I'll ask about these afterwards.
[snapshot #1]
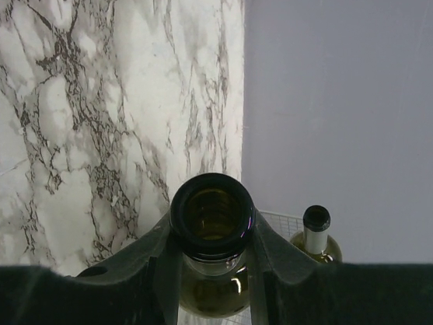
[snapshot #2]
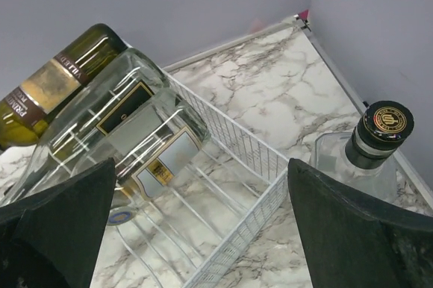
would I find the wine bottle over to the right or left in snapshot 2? left
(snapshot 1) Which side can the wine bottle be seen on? right
